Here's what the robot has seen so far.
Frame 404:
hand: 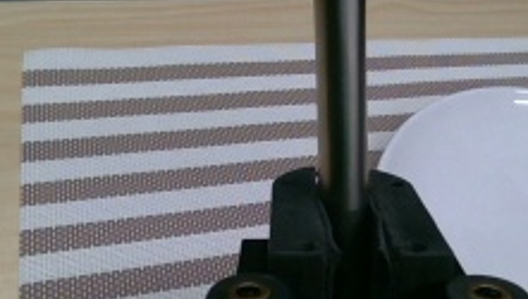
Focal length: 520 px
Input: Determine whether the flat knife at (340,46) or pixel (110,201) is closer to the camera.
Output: Looks like the flat knife at (340,46).
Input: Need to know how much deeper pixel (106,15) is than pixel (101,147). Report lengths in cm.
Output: Pixel (106,15) sits 6 centimeters further back.
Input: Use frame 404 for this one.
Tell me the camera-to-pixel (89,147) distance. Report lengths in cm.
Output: 23 centimeters.
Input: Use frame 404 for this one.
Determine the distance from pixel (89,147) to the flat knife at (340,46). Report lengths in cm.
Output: ~17 centimeters
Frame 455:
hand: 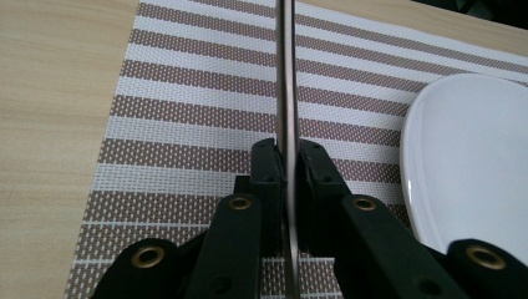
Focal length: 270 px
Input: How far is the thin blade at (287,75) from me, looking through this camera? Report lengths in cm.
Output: It's 9 centimeters away.
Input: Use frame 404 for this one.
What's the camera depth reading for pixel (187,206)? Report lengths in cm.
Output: 22 centimeters or so.
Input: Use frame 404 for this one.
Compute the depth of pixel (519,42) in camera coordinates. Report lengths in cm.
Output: Roughly 33 centimeters from the viewpoint.
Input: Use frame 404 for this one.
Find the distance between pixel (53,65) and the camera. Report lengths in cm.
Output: About 26 centimeters from the camera.
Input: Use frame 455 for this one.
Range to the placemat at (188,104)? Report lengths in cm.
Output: Around 13 centimeters.
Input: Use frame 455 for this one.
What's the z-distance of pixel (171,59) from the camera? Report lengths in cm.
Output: It's roughly 14 centimeters from the lens.
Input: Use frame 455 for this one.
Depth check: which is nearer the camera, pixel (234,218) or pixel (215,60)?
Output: Pixel (234,218).
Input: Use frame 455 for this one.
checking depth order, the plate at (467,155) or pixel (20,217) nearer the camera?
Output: Pixel (20,217) is nearer the lens.
